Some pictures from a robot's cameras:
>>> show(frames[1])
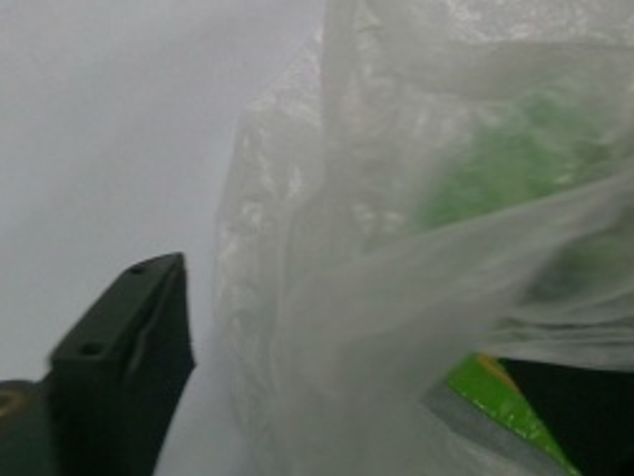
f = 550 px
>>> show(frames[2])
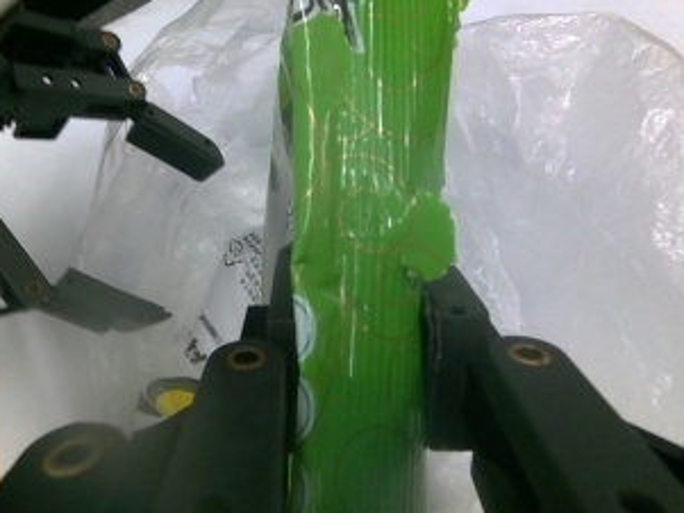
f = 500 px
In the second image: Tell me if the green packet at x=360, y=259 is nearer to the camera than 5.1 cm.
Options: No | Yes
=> No
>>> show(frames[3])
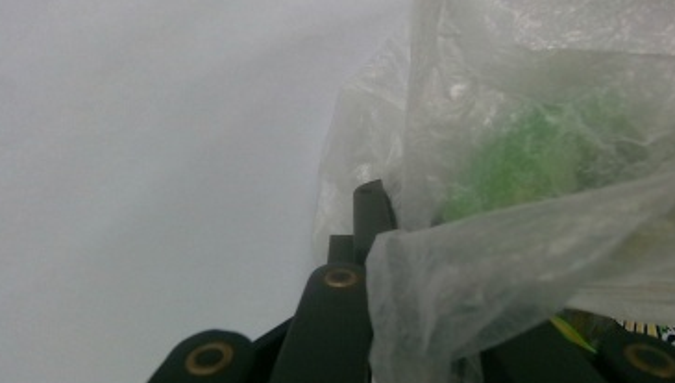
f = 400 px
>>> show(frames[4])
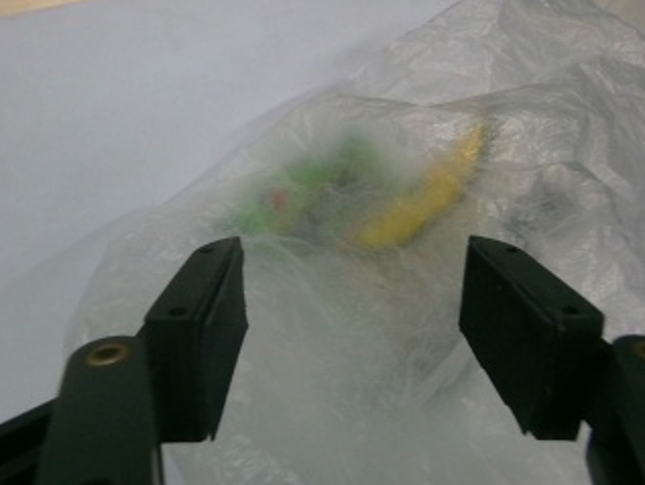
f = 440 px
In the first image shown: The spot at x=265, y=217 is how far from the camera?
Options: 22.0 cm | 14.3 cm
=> 14.3 cm
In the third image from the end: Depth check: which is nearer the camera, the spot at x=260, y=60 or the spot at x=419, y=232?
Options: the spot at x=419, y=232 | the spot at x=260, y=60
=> the spot at x=419, y=232
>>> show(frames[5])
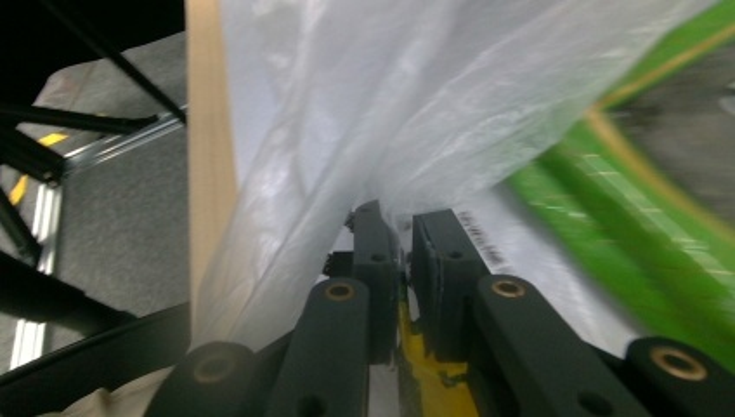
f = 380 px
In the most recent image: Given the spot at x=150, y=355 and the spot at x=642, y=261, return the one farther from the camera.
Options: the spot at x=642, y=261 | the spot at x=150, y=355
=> the spot at x=150, y=355
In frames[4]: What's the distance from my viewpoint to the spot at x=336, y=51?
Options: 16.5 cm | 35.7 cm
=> 35.7 cm
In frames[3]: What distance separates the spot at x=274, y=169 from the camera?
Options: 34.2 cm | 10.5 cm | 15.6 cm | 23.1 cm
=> 15.6 cm
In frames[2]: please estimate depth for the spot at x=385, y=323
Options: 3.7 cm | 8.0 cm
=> 8.0 cm
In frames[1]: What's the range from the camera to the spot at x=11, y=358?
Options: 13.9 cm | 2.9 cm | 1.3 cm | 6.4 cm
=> 13.9 cm
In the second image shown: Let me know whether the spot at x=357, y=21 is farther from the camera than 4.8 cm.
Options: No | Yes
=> Yes
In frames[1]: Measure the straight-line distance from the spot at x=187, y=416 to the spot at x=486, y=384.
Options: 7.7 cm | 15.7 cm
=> 7.7 cm
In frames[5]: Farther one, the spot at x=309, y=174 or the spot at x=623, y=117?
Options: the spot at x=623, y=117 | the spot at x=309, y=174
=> the spot at x=309, y=174
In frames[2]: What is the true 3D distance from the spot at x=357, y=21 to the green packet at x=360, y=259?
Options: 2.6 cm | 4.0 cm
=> 4.0 cm
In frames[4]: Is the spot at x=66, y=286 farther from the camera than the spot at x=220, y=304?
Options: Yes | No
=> Yes
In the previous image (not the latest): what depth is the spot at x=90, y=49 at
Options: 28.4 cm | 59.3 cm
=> 28.4 cm
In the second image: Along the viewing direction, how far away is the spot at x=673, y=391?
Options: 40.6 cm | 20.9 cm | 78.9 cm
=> 20.9 cm
